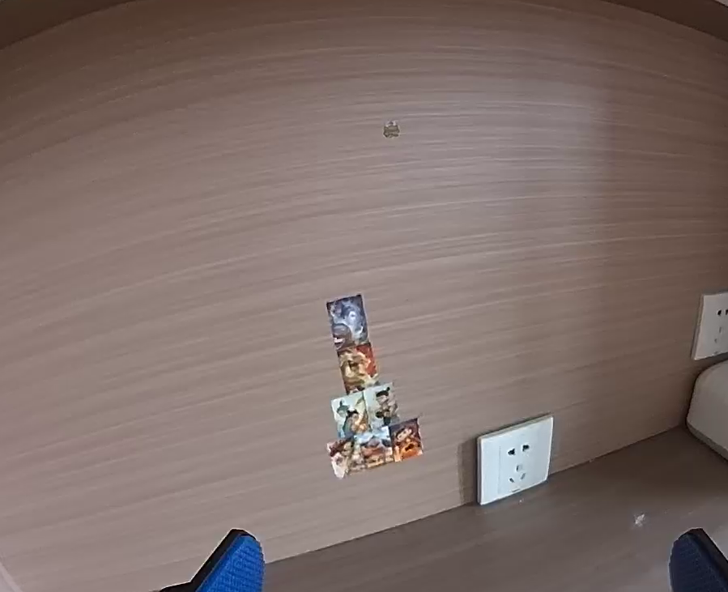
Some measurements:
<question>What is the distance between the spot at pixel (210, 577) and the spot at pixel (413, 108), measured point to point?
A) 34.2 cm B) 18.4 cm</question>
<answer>A</answer>
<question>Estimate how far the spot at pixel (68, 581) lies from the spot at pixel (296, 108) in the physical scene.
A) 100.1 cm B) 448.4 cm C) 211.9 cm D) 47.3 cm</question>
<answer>D</answer>
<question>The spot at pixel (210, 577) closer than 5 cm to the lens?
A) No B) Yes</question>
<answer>A</answer>
